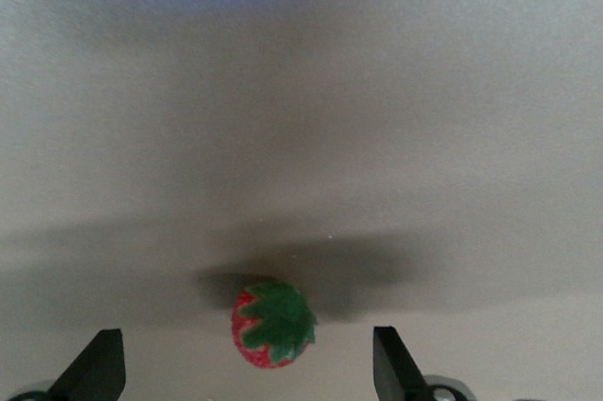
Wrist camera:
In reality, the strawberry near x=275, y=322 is 3.1 cm wide.
